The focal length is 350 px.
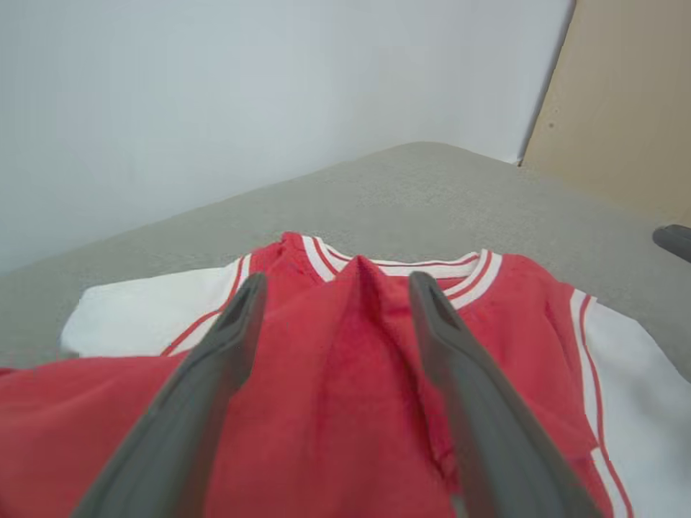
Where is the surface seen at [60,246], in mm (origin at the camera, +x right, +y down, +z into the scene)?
(-354, -16, 414)

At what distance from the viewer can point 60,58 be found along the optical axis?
1.133 feet

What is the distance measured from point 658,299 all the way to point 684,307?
0.87 inches

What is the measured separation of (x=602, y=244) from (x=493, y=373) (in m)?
0.386

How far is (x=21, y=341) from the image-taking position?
19.2cm

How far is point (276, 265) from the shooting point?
240 mm

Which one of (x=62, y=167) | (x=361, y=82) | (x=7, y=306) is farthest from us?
(x=361, y=82)

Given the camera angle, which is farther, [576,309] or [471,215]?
[471,215]

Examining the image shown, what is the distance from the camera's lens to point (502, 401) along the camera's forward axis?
0.067 m

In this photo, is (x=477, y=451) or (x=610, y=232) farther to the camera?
(x=610, y=232)

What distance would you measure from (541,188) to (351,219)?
0.303 m

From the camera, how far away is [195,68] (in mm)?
443

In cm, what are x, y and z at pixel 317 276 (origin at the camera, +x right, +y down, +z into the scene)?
(-2.0, 1.2, 24.5)

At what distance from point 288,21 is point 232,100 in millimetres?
139

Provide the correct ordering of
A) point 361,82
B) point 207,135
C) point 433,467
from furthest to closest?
point 361,82 → point 207,135 → point 433,467

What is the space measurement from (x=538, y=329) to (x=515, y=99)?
107.8cm

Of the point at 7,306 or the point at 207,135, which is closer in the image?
the point at 7,306

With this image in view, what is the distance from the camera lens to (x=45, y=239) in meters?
0.401

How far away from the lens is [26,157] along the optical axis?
0.358m

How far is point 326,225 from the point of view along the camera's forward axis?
33.3 cm

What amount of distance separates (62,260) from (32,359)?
11.0 centimetres

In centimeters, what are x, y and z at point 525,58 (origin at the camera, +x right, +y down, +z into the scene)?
(50.8, -56.6, 100.7)

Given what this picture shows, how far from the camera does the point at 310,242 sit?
267 millimetres
